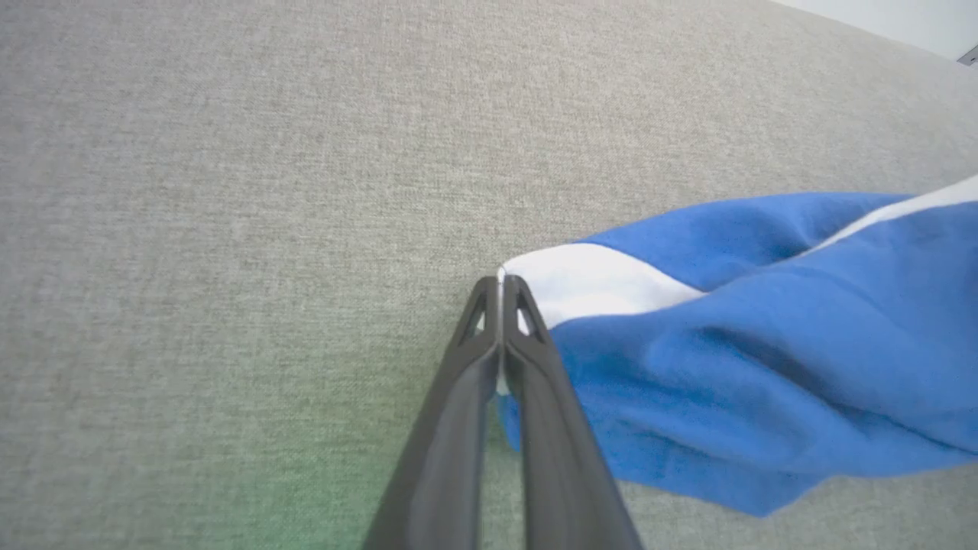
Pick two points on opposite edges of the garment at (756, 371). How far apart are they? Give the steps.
Actual size ≈ 10.2 cm
Endpoints: (738, 200), (772, 510)
Apparent size = sqrt((772 - 738)^2 + (510 - 200)^2) = 312 px
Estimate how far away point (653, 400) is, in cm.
10.3
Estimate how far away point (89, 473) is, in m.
0.082
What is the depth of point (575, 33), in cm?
18.5
